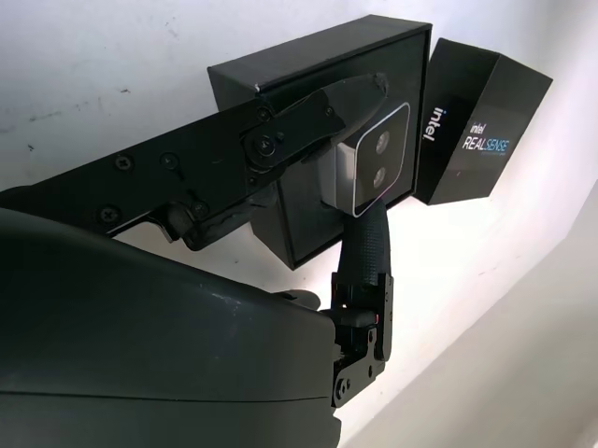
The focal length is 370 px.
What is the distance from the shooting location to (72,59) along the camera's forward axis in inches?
4.83

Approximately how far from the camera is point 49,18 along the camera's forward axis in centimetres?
11.4

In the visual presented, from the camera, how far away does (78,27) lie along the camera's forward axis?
120mm
